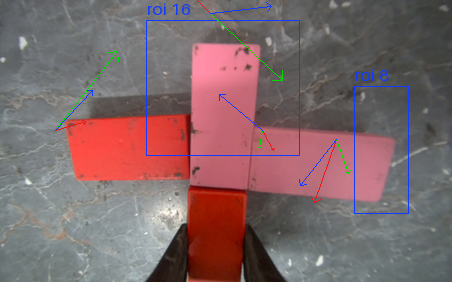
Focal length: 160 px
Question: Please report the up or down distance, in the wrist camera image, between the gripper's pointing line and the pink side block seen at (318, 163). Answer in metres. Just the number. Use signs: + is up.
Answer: 0.046

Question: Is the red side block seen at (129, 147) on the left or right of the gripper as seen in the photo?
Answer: left

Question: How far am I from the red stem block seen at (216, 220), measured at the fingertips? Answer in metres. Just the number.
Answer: 0.023

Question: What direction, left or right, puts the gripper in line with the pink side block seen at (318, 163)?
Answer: right

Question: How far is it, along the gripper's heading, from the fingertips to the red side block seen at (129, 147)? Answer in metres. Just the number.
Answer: 0.006

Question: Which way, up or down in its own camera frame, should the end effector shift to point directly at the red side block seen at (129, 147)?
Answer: up

